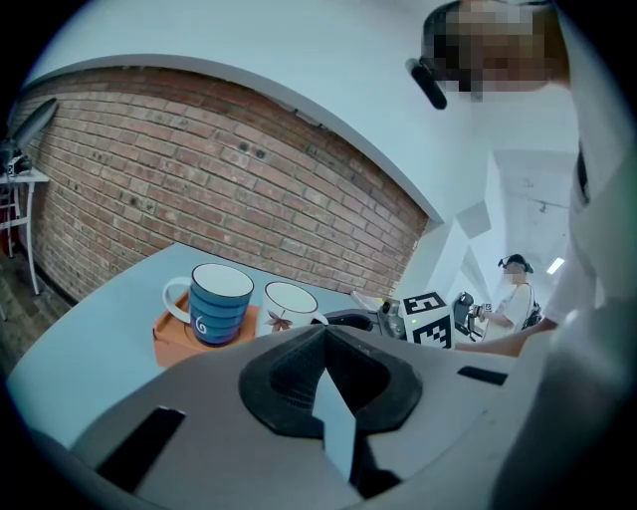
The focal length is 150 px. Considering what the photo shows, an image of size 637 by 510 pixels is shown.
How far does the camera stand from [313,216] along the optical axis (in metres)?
0.626

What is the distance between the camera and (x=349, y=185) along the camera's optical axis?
0.642 meters

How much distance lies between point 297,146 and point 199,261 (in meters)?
0.559

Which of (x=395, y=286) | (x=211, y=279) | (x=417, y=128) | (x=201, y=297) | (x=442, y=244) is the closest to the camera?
(x=201, y=297)

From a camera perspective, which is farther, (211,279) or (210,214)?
(210,214)

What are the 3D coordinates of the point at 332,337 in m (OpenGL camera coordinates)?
(0.008, -0.057, -0.096)

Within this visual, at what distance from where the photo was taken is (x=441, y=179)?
664mm

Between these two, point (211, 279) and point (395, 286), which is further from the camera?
point (395, 286)

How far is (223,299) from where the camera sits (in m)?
0.132

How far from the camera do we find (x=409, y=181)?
60.6cm

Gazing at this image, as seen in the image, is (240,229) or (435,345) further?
(240,229)

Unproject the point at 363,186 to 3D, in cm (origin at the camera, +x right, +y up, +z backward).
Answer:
(20.4, 32.3, -66.8)

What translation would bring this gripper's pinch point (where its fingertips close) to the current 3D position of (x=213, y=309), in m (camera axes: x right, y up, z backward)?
(-0.117, -0.003, -0.019)

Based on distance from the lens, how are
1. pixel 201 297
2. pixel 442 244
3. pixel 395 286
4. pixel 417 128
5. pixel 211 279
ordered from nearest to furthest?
pixel 201 297, pixel 211 279, pixel 417 128, pixel 442 244, pixel 395 286

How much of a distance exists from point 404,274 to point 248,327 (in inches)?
39.28

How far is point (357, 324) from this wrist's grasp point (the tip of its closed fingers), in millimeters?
139

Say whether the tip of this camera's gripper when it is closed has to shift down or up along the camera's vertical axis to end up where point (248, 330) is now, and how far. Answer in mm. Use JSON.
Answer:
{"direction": "down", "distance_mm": 65}

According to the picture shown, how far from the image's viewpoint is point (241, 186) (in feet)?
1.620

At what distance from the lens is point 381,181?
2.276ft

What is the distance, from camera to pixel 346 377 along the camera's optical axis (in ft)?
0.270

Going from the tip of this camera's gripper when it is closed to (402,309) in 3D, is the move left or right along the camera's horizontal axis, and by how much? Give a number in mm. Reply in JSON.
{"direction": "right", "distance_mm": 97}

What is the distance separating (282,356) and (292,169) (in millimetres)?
617

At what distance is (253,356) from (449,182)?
1.136m

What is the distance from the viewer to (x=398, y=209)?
78.3 centimetres

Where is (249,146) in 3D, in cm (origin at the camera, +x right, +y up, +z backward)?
(-26.6, 40.0, -45.9)

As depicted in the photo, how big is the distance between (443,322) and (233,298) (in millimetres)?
233

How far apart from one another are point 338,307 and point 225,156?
74.2 centimetres
